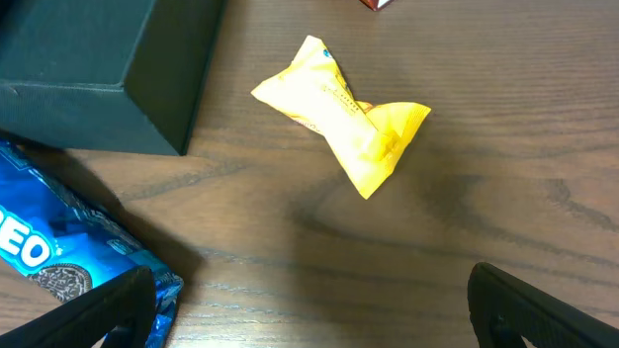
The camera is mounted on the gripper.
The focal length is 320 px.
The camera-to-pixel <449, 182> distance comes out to 21.5 centimetres.
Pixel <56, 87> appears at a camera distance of 15.5 centimetres.
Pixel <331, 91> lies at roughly 20.2 centimetres from the camera.
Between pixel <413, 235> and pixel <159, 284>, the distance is 14.9 centimetres.
